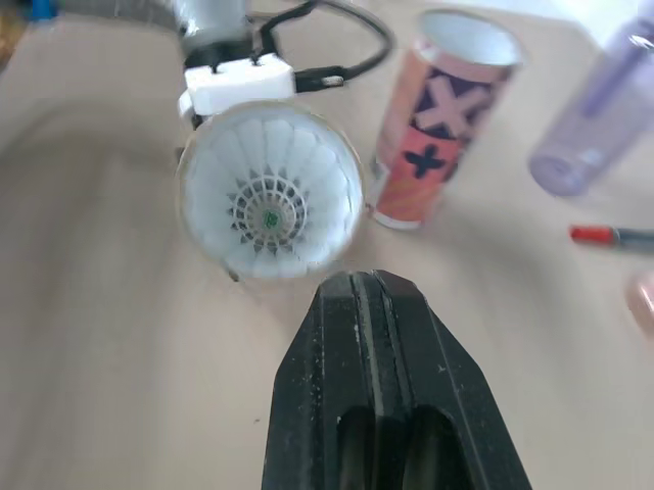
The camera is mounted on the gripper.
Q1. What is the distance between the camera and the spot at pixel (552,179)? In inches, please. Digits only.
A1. 15

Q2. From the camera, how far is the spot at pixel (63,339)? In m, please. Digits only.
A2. 0.24

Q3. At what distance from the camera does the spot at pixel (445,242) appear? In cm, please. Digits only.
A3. 34

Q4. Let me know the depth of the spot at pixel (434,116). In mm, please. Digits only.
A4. 251

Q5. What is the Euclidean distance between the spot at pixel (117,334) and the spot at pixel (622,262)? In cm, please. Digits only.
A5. 41

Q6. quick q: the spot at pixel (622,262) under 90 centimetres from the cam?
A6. yes

